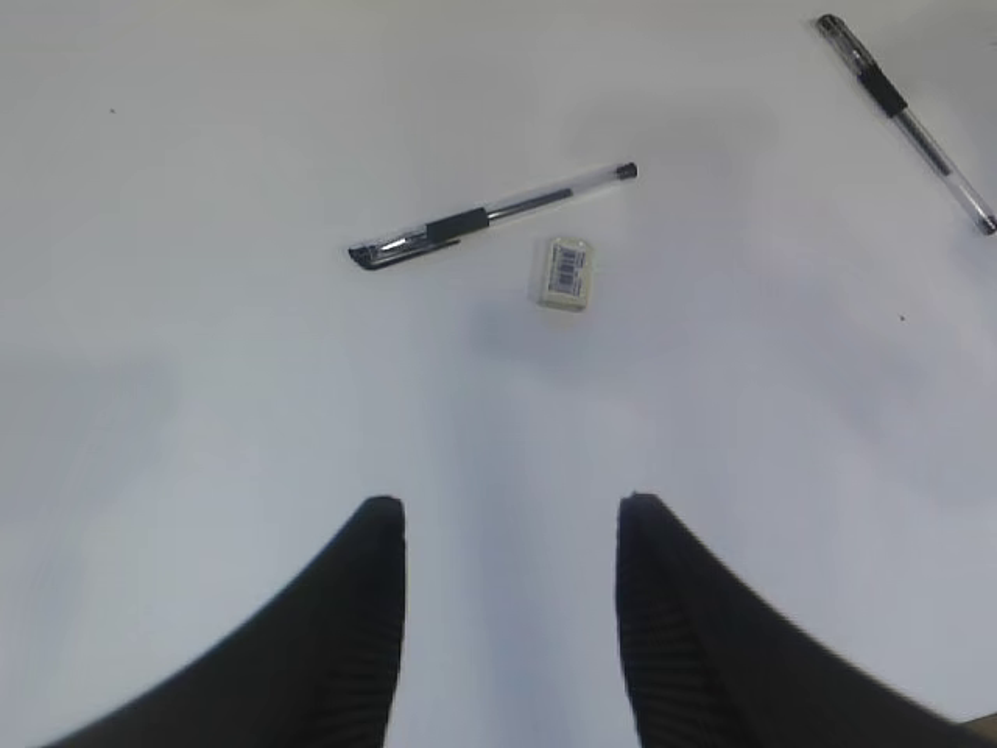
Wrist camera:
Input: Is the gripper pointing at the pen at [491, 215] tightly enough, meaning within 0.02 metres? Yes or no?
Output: Yes
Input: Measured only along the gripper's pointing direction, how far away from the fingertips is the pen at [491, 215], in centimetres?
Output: 27.2
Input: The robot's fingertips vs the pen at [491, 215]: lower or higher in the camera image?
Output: Lower
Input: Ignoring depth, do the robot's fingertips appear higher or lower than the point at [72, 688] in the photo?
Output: Higher
